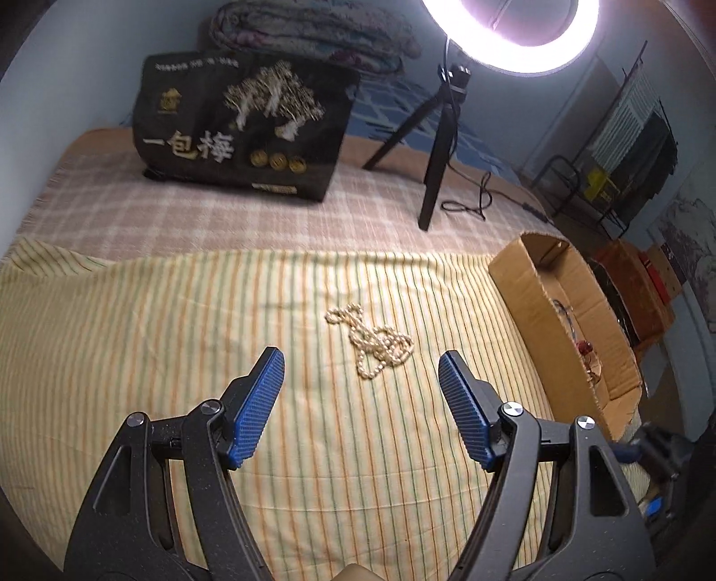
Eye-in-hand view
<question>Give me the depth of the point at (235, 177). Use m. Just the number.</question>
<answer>0.247</answer>
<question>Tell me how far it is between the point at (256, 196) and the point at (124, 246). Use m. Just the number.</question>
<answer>0.146</answer>
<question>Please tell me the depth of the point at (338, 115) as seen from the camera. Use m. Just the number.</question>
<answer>0.223</answer>
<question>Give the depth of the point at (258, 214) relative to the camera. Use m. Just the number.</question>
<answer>0.252</answer>
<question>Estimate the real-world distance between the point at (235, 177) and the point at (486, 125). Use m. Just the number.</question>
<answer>1.903</answer>
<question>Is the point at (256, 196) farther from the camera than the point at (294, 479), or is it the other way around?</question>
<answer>point at (256, 196)</answer>
